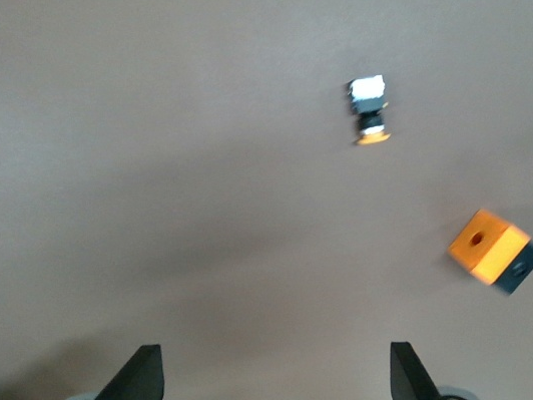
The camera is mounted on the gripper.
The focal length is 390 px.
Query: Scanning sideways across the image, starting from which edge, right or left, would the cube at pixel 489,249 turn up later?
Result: left
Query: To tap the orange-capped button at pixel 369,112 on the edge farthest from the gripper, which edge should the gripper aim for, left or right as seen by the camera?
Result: right
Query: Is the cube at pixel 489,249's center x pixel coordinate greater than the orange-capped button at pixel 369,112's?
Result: yes
